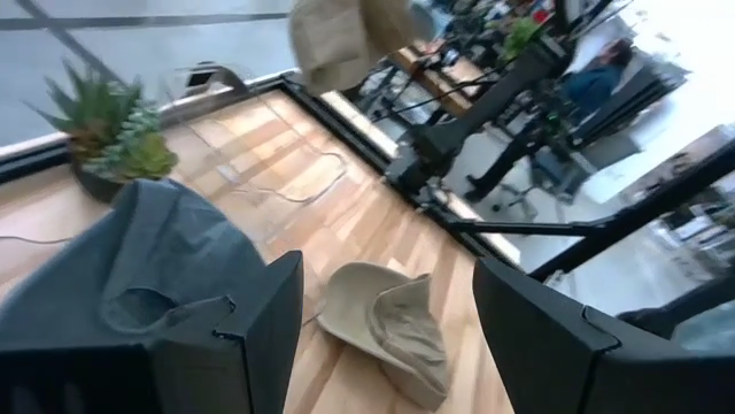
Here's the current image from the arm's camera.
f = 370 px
How far are the blue-grey hat at x=137, y=270 and the spot at x=257, y=208 from each other? Report lengths in centimeters.
Answer: 25.3
How far back from the lens is the blue-grey hat at x=137, y=270? Report lengths in centimeters.
Answer: 33.1
From the spot at x=575, y=260, how far is the spot at x=131, y=309? Report lengths in centimeters.
Answer: 80.6
